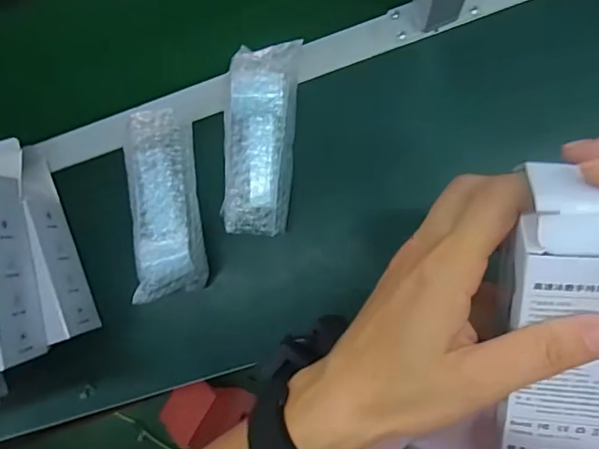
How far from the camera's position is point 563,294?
19.6 centimetres

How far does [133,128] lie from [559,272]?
0.47 m

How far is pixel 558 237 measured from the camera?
188 millimetres

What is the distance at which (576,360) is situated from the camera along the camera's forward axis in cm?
19.3

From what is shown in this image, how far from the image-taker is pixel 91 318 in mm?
602

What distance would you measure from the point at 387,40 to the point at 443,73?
0.303 feet

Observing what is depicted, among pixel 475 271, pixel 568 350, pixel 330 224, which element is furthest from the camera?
pixel 330 224

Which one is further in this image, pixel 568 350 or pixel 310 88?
pixel 310 88

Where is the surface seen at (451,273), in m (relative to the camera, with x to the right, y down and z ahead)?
(0.065, 0.021, 0.216)

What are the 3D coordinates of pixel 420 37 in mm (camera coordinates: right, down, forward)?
(137, -211, 575)

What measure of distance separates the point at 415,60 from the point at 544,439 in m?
0.48

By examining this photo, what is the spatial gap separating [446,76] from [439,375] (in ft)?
1.64

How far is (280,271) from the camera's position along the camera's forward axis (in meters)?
0.61

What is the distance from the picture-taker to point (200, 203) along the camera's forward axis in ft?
1.90

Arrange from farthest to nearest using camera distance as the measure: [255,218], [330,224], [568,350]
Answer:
[330,224] > [255,218] > [568,350]

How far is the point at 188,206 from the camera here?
559mm

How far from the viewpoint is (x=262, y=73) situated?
535 mm

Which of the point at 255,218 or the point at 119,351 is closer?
the point at 255,218

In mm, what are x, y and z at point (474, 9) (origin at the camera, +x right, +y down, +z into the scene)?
(194, -239, 565)

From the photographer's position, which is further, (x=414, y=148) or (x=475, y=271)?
(x=414, y=148)

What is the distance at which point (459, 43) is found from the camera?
615 millimetres

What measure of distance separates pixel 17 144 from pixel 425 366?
1.793 ft
